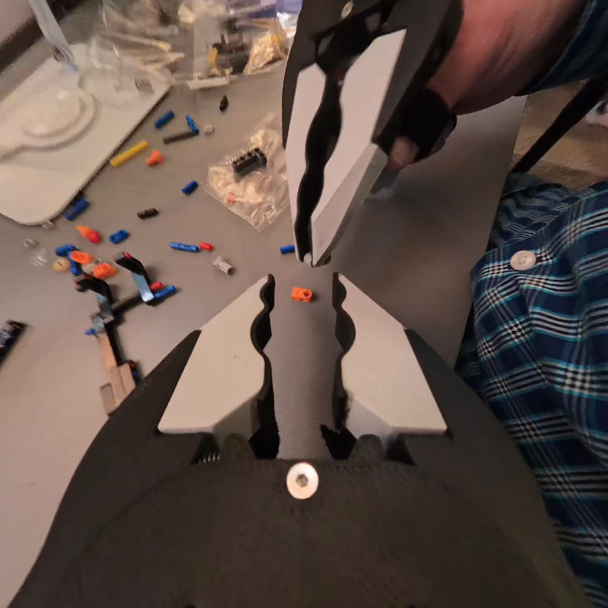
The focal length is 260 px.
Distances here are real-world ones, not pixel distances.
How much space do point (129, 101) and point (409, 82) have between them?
31.7 cm

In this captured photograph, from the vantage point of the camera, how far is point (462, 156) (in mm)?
230

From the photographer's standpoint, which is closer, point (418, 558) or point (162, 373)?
point (418, 558)

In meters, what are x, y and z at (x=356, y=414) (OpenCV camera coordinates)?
(0.014, 0.029, 0.068)

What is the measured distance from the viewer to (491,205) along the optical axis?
0.213m

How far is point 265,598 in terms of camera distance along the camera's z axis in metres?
0.037

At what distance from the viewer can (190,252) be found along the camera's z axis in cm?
21.6

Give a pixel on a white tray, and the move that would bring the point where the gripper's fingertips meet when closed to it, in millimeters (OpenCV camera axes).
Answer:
(49, 131), offset (-255, -157, 104)

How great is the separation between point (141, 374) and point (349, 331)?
0.554 ft

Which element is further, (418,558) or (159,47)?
(159,47)

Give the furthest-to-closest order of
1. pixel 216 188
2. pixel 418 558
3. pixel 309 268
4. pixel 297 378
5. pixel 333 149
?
pixel 216 188, pixel 309 268, pixel 297 378, pixel 333 149, pixel 418 558

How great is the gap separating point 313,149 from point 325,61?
0.141 ft

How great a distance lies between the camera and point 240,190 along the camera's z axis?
23.0 centimetres

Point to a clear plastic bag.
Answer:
[250, 184]

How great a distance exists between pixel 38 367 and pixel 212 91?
309 millimetres

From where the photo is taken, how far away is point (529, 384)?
0.117 metres

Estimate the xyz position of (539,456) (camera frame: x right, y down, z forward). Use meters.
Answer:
(0.105, 0.068, 0.114)

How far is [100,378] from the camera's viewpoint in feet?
0.615

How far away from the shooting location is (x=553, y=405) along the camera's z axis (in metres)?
0.109
